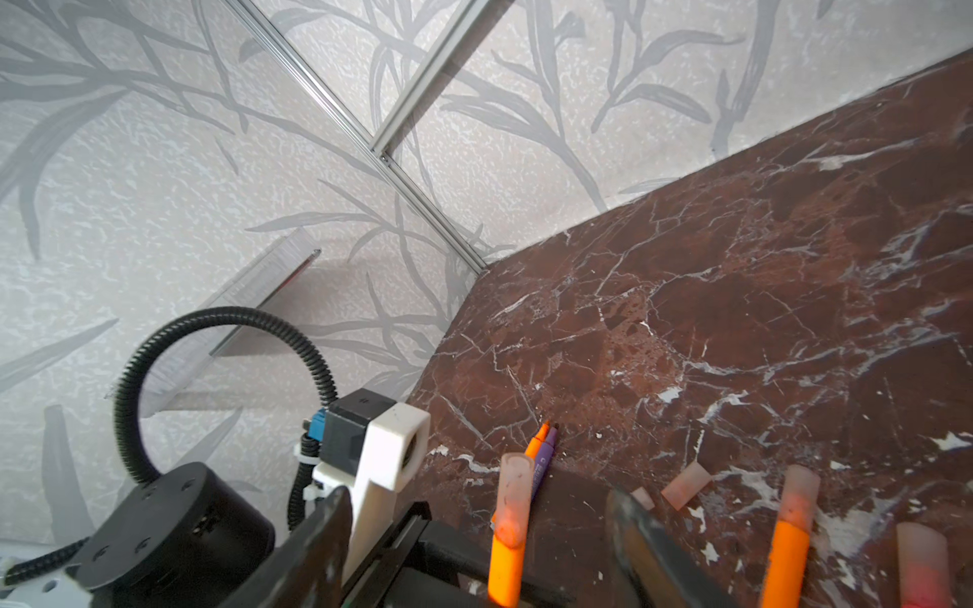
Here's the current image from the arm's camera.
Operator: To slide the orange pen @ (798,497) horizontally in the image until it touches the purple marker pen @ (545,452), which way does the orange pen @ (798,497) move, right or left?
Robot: Left
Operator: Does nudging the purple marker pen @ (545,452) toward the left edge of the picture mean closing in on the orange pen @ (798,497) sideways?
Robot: No
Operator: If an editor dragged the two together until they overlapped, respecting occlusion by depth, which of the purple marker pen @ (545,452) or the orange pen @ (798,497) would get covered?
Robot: The purple marker pen
